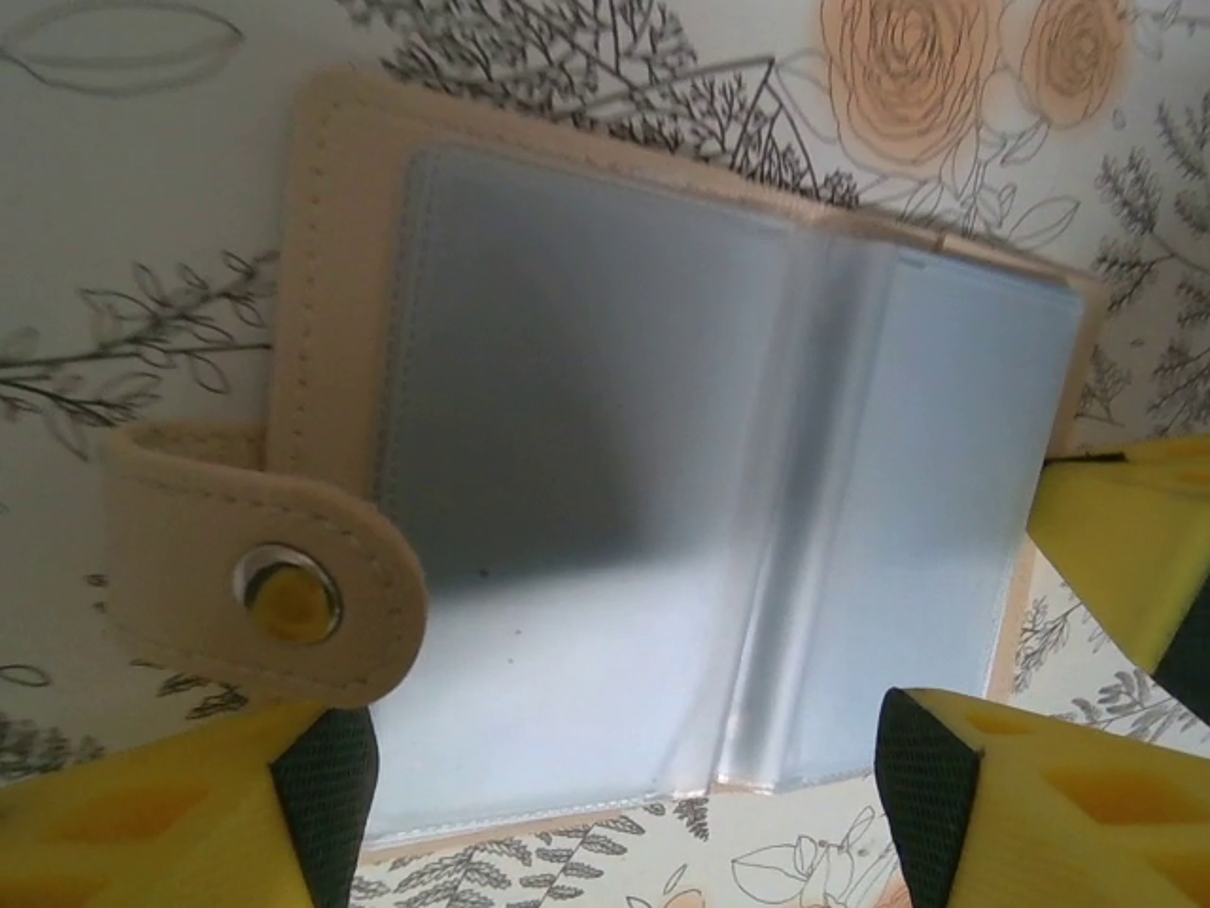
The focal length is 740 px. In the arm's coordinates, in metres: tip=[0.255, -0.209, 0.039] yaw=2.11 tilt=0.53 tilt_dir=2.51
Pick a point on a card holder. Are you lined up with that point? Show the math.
Card holder: at (694, 430)
Spot straight below the gripper: (566, 661)
Offset right in the image ≈ 0.022 m
Offset up in the image ≈ 0.032 m
Image right, in the arm's axes = (cos(yaw), sin(yaw)) = (cos(2.11), sin(2.11)) = (-0.513, 0.858)
Image up, in the arm's axes = (-sin(yaw), cos(yaw)) = (-0.858, -0.513)
Move = offset right * image right + offset up * image up = 0.022 * (-0.513, 0.858) + 0.032 * (-0.858, -0.513) = (-0.039, 0.002) m
New position = tip + move = (0.255, -0.209) + (-0.039, 0.002) = (0.216, -0.207) m
Distance to move = sqrt((-0.039)^2 + 0.002^2) = 0.039 m
Lined up (within 0.02 m)? 0.039 >= 0.02, so no
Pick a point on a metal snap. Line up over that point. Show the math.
Metal snap: at (288, 594)
Spot straight below the gripper: (566, 661)
Offset right in the image ≈ -0.038 m
Offset up in the image ≈ 0.031 m
Image right, in the arm's axes = (cos(yaw), sin(yaw)) = (cos(2.11), sin(2.11)) = (-0.513, 0.858)
Image up, in the arm's axes = (-sin(yaw), cos(yaw)) = (-0.858, -0.513)
Move = offset right * image right + offset up * image up = -0.038 * (-0.513, 0.858) + 0.031 * (-0.858, -0.513) = (-0.007, -0.049) m
New position = tip + move = (0.255, -0.209) + (-0.007, -0.049) = (0.248, -0.258) m
Distance to move = sqrt((-0.007)^2 + (-0.049)^2) = 0.049 m
Lined up already (within 0.02 m)? 0.049 >= 0.02, so no
